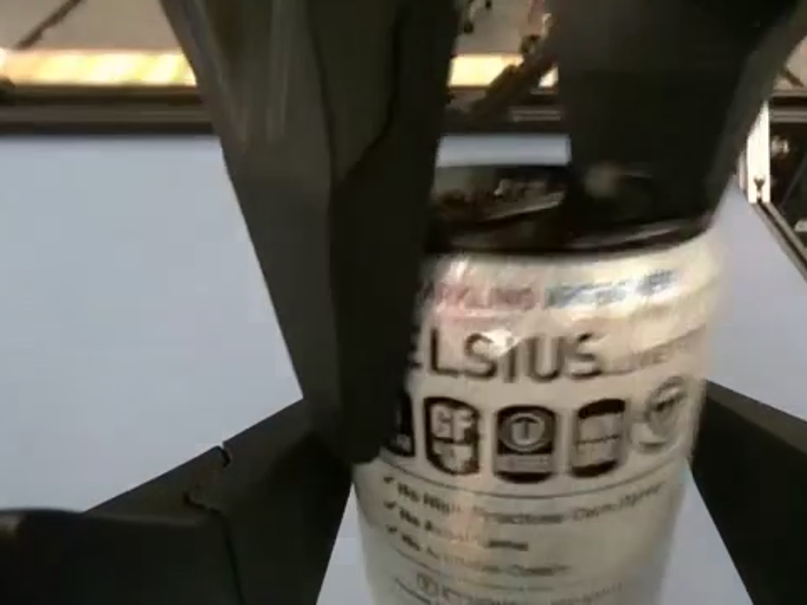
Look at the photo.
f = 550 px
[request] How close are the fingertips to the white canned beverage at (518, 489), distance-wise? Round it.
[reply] It's 4 cm.
